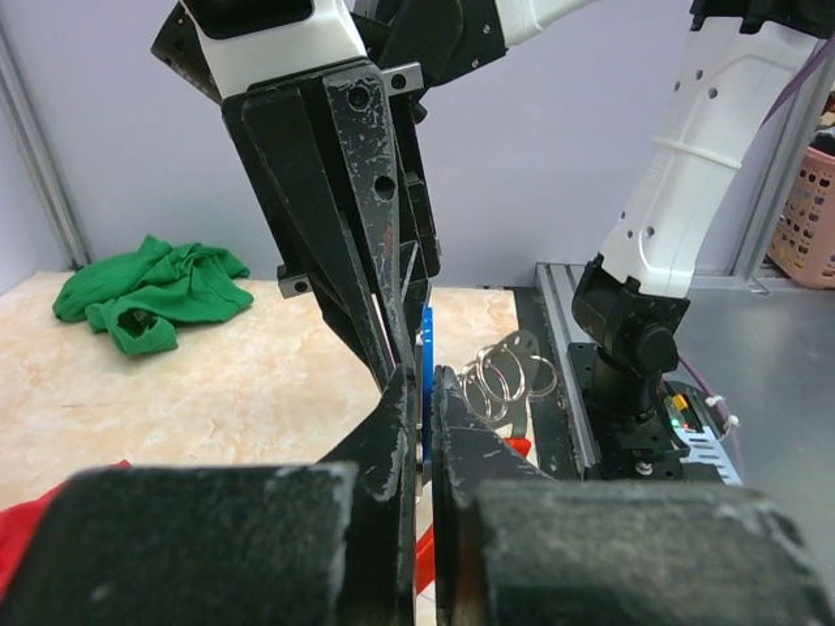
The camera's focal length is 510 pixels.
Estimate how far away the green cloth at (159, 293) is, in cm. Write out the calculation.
Physical size ≈ 20.4 cm
Edge pixels: (91, 327), (234, 257)
Size in the image = √((234 - 91)² + (327 - 257)²) = 159 px
Distance from the camera = focal length · physical size / size in the image = 510 · 20.4 / 159 = 65.4 cm
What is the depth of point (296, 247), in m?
0.215
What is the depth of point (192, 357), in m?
0.575
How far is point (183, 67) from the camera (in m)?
0.238
